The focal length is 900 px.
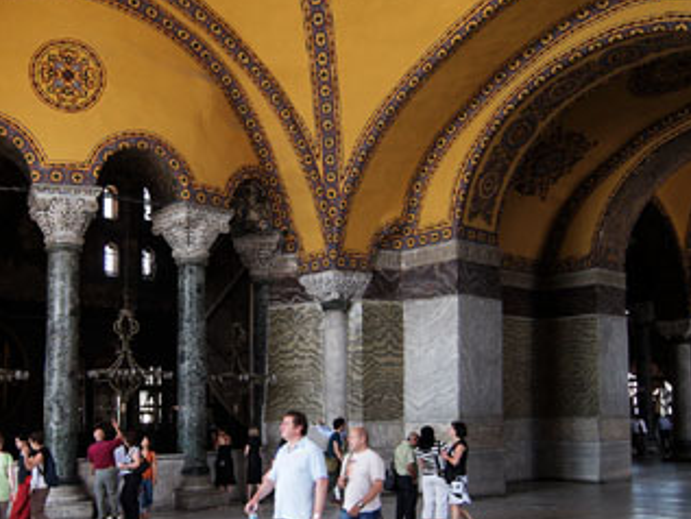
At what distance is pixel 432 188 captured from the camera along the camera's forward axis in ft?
42.2

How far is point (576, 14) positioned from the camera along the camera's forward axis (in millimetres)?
11148

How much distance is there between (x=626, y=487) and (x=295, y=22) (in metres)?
8.50

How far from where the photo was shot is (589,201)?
15330 millimetres

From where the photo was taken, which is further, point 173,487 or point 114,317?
point 114,317

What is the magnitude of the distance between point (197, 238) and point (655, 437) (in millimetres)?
16266

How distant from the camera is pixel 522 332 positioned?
50.0 ft

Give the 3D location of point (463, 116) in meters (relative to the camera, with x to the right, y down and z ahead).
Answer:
(1.55, -1.91, 12.48)

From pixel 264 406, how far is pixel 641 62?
6.88 m

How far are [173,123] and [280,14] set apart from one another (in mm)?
2001

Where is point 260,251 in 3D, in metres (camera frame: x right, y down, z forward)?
(-1.30, -0.12, 13.71)

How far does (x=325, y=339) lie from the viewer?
503 inches

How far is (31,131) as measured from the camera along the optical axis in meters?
10.8

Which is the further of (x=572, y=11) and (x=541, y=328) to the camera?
(x=541, y=328)

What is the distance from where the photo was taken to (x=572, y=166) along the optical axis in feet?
49.1

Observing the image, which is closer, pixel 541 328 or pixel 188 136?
pixel 188 136

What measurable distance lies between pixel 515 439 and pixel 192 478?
18.2 feet

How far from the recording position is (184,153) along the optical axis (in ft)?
39.2

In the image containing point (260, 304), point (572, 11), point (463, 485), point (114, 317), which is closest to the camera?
point (463, 485)

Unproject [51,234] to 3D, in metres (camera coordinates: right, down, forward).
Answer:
(-3.66, -0.32, 10.91)

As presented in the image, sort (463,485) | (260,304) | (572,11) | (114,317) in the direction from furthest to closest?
(114,317) > (260,304) > (572,11) > (463,485)

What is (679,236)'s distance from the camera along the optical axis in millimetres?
18933

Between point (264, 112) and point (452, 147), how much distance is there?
260 centimetres
